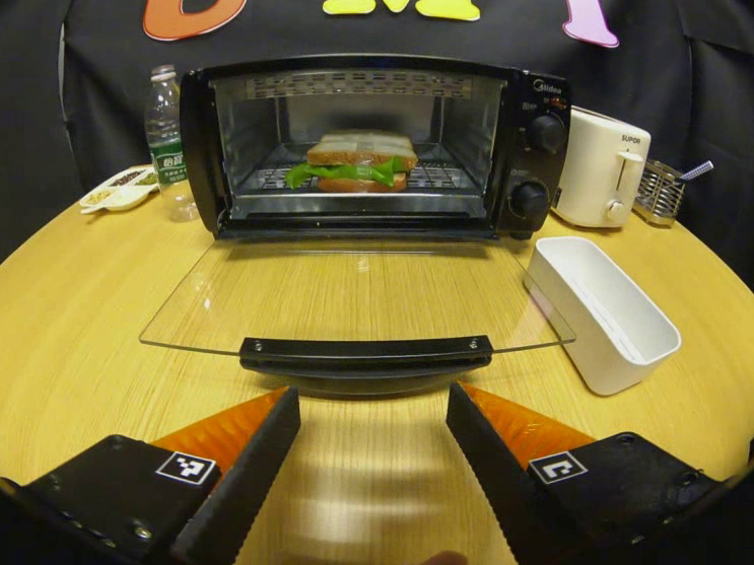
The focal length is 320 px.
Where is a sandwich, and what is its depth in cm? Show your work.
Position in the image: (361, 160)
Edge pixels: (306, 161), (416, 161)
Apparent span = 416 - 306 = 110 px
Real span ~ 10.2 cm
Depth = focal length * real span / apparent span = 320 * 10.2 / 110 = 29.7 cm
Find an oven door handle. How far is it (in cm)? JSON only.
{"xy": [437, 356], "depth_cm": 16.0}
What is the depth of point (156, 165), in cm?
30.9
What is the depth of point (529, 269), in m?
0.260
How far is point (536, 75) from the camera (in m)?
0.208
